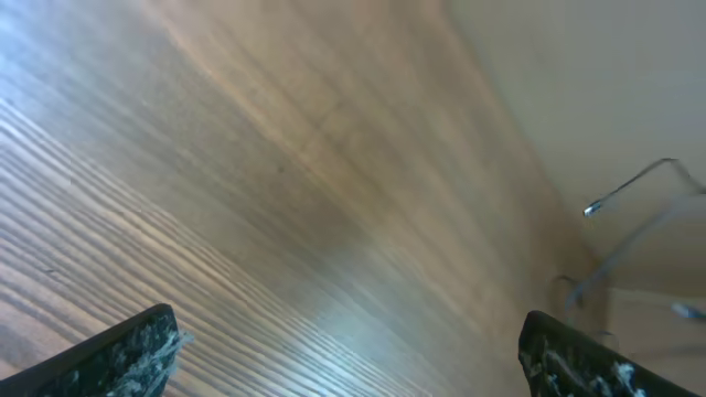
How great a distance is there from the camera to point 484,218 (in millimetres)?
594

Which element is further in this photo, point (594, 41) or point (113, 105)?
point (594, 41)

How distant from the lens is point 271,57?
0.372 meters

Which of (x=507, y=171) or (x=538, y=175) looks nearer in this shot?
(x=507, y=171)

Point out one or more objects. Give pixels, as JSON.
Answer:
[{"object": "cables", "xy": [592, 207]}]

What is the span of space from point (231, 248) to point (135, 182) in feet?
0.317

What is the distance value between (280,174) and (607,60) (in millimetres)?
517

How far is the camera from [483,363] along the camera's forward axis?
0.562 m

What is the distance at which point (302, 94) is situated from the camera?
1.287ft

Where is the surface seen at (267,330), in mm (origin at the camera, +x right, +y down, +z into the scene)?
(-83, 127, 346)

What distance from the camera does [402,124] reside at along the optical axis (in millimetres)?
487

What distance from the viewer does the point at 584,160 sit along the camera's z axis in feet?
2.273

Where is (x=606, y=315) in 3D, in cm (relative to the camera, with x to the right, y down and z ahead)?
(65.1, 30.1, 91.3)

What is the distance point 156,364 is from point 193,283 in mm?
243

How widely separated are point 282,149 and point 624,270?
37.65 inches

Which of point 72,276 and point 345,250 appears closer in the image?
point 72,276

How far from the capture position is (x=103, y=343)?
69 millimetres

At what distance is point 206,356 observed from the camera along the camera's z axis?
309 millimetres
